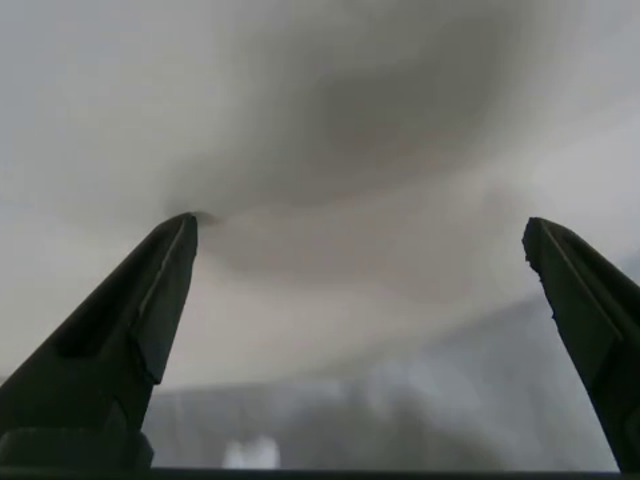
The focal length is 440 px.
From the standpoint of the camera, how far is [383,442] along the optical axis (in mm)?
648

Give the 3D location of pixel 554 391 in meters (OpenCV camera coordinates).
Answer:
(0.307, 0.199, 0.559)

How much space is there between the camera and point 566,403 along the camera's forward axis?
1.804 feet

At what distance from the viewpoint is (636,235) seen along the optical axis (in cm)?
36.7

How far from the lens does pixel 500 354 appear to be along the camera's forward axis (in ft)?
1.97

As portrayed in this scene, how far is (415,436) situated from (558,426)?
0.629ft

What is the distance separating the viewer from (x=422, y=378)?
644mm

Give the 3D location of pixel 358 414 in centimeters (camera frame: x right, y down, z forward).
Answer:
(6.0, 27.2, 67.7)

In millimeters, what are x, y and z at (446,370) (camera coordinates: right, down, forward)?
(184, 190, 630)

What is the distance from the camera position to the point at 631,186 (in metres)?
0.28

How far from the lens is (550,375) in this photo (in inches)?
22.24

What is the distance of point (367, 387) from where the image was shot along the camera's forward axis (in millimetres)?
680

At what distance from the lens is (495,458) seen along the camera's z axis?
57.3 centimetres
